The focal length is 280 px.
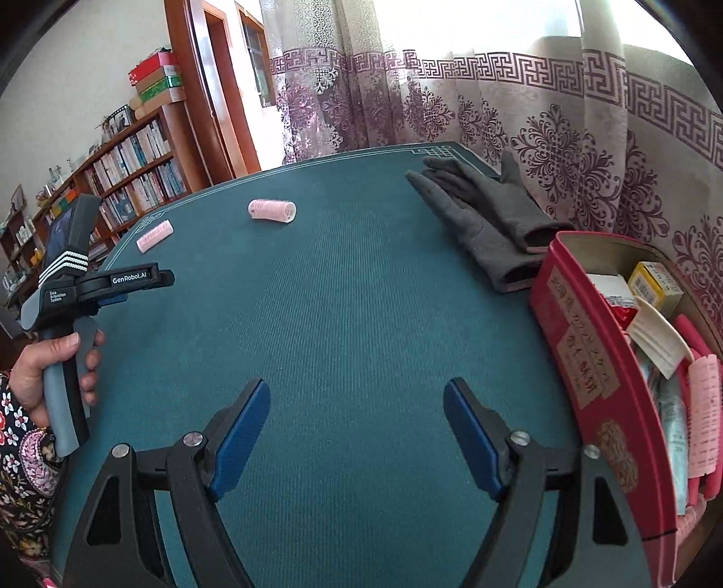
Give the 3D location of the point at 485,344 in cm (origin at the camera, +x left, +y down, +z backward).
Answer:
(-9.1, 2.5, -17.9)

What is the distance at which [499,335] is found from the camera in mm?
182

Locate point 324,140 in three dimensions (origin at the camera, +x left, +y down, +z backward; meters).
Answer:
(0.067, -0.355, -0.509)

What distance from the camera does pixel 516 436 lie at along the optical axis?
7.0 cm

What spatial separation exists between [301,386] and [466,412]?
0.397 feet

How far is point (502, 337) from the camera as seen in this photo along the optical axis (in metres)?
0.180

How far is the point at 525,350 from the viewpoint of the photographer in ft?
0.553

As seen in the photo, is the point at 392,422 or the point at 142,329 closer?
the point at 392,422

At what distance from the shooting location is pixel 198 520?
1.62 inches

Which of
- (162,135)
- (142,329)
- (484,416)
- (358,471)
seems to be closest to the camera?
(484,416)

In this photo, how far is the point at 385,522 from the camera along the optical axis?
114 millimetres

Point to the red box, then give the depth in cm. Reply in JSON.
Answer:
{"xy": [588, 362], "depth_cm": 11.4}

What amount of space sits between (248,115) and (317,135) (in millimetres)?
2223

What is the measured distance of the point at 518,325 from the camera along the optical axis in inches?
7.20

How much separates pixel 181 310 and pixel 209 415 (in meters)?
0.144

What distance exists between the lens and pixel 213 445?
0.069 meters

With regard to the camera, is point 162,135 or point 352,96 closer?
point 352,96

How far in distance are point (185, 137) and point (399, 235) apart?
1442 millimetres
